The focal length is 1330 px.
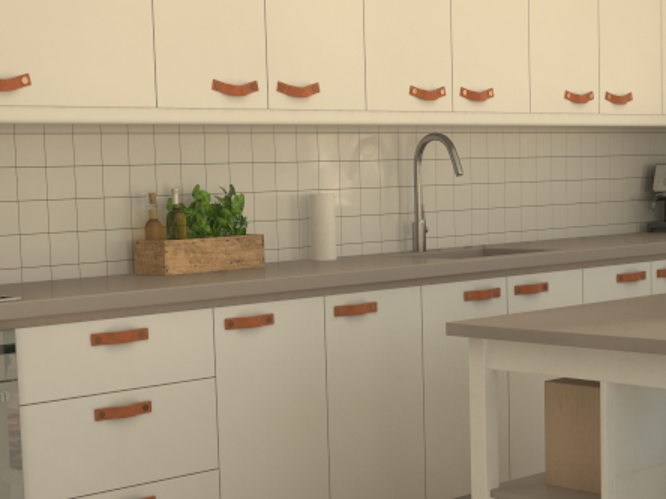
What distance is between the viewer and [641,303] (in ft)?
11.0

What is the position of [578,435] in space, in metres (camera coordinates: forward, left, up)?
(2.99, -0.55, -0.42)

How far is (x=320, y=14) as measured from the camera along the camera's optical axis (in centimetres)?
411

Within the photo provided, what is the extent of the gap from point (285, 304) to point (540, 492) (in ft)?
3.42

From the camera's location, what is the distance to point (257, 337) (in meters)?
3.68

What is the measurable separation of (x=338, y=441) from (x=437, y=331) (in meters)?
0.51

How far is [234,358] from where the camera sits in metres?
3.63

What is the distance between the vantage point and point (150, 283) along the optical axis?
11.8ft

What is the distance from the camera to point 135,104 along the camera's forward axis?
144 inches

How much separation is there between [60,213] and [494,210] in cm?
192

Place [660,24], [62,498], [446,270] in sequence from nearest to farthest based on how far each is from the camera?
[62,498]
[446,270]
[660,24]

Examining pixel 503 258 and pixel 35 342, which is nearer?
pixel 35 342

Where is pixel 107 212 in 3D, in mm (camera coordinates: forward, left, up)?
(4000, 681, 112)

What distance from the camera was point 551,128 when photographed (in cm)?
540

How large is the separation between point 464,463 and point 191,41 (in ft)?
5.23

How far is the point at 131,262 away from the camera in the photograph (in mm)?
4058

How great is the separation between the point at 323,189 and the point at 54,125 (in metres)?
1.06

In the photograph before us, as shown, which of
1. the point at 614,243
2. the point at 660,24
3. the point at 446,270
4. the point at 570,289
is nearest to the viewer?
the point at 446,270

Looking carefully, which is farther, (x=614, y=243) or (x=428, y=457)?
(x=614, y=243)

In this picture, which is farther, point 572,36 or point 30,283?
point 572,36

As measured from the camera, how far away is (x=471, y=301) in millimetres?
4271

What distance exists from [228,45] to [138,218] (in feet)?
1.99

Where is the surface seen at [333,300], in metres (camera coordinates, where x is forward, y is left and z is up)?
(3.87, 0.00, -0.15)
